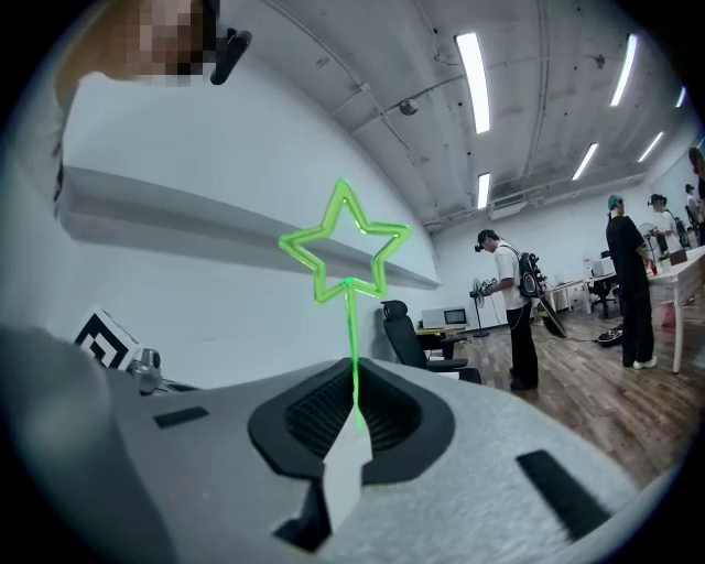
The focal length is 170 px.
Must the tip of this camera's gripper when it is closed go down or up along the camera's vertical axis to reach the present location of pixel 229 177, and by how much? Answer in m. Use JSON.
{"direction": "up", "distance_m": 0.425}

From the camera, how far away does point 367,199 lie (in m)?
1.459

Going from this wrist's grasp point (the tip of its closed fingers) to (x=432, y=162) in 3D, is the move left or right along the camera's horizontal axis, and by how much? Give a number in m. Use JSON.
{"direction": "right", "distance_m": 1.361}

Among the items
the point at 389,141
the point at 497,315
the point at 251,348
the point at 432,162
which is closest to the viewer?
the point at 251,348

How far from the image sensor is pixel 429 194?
113.75 inches

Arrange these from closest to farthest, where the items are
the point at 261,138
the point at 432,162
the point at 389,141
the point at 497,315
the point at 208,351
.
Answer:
the point at 208,351, the point at 261,138, the point at 389,141, the point at 432,162, the point at 497,315

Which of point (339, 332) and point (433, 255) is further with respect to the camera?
point (433, 255)

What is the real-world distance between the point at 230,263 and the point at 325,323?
0.562 meters

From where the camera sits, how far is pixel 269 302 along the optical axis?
26.56 inches

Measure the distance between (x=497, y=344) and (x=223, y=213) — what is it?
4.059 meters

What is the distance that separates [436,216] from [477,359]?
3.320 metres

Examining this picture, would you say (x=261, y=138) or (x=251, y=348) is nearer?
(x=251, y=348)

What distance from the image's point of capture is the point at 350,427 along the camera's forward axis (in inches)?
14.78

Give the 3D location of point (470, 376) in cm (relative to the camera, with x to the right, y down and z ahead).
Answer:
(91.5, 77.6, 103.2)

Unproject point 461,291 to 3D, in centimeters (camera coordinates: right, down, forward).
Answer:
(287.5, 38.1, 402.0)

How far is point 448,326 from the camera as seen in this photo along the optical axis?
5.744 ft

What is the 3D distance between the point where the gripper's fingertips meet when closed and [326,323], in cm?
84.4

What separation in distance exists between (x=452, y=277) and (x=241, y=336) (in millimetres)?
4837

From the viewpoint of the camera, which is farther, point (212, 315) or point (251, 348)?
point (251, 348)

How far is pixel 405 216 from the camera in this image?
2631mm

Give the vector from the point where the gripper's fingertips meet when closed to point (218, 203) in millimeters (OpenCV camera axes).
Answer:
(-454, -305, 341)

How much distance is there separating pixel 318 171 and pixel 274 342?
1019 millimetres

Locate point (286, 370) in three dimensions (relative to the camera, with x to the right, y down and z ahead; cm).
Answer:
(-29.5, 41.1, 64.7)

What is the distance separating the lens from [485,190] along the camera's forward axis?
2.369 meters

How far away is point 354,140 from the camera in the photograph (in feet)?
5.754

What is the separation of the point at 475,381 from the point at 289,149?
1969 millimetres

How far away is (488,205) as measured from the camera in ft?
10.803
